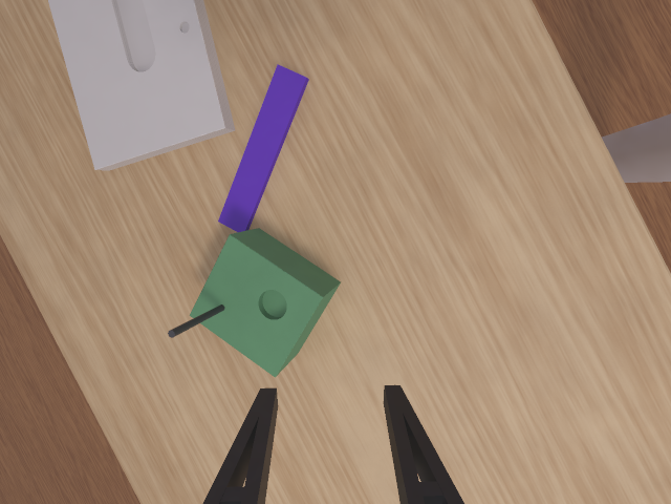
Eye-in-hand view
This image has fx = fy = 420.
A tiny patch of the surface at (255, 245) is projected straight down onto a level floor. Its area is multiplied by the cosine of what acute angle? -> about 89 degrees
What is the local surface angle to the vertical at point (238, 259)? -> about 90 degrees
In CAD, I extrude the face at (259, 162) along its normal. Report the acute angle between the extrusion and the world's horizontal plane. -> about 90 degrees
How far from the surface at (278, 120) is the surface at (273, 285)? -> about 6 inches
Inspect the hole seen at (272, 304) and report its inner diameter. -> about 1 inch
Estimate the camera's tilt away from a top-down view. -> about 18 degrees
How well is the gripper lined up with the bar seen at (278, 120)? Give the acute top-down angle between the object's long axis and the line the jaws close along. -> about 64 degrees
